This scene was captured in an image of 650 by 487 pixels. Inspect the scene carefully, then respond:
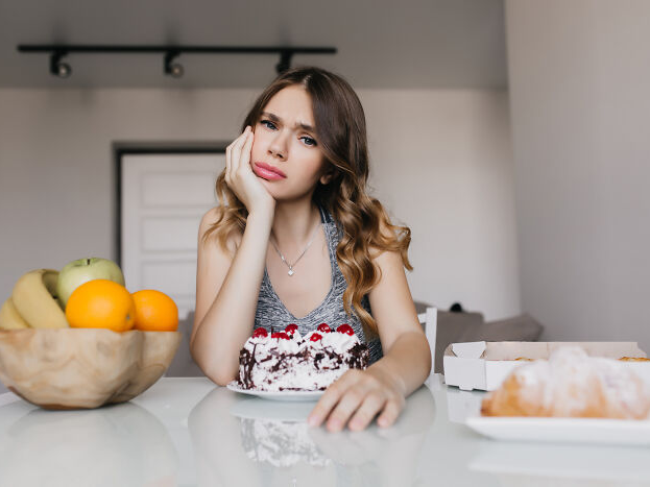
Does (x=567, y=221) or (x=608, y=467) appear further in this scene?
(x=567, y=221)

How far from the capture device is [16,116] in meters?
4.96

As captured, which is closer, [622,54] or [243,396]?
[243,396]

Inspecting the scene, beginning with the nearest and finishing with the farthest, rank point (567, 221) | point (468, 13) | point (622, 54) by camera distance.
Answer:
point (622, 54), point (567, 221), point (468, 13)

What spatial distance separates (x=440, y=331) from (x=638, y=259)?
1.25 m

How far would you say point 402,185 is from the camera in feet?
17.3

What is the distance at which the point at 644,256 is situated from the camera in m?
2.00

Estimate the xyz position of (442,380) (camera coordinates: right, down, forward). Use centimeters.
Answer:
(21, 25, 113)

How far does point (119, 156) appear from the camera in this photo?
17.2 feet

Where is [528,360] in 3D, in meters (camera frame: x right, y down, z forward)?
(0.30, 0.17, 0.94)

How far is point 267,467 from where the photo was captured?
50cm

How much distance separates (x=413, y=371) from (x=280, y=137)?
0.64 meters

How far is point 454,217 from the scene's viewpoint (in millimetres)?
5300

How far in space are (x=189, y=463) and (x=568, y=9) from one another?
8.34 ft

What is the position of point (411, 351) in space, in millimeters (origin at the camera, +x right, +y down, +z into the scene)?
(146, 183, 1049)

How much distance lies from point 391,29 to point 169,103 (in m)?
2.00

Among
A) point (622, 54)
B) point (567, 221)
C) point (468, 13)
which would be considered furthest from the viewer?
point (468, 13)

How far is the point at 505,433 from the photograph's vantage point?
0.55 m

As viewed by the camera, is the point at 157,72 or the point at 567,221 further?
the point at 157,72

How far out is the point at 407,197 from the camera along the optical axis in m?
5.27

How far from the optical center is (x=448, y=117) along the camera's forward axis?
5.34 m

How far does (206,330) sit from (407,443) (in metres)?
0.65

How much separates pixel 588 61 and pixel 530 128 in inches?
26.3
